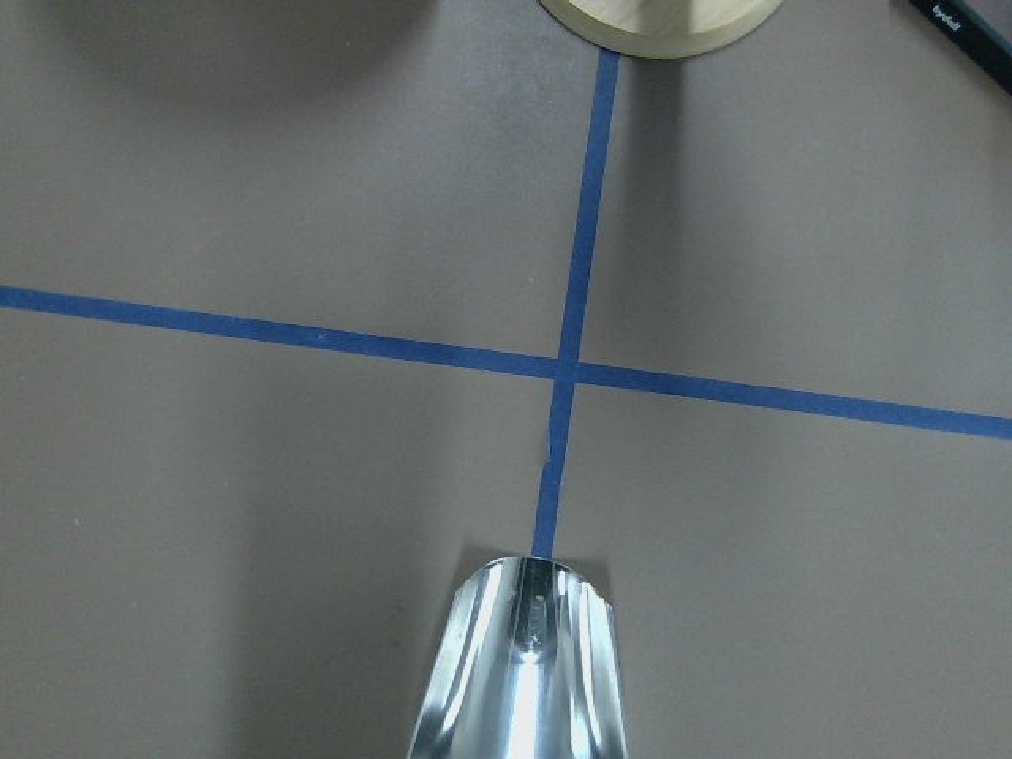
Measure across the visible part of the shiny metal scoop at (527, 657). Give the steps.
Physical size ≈ 8.1 cm
Edge pixels: (437, 657), (615, 657)
Size in pixels = 615 - 437 = 178 px
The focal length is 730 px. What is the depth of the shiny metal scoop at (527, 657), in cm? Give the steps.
Depth = focal length · physical size / size in pixels = 730 · 8.1 / 178 = 33.2 cm
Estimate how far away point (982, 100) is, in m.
0.359
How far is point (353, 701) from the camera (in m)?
0.342
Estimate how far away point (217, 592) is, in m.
0.344
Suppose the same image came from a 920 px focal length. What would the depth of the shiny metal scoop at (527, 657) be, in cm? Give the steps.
Depth = focal length · physical size / size in pixels = 920 · 8.1 / 178 = 41.9 cm
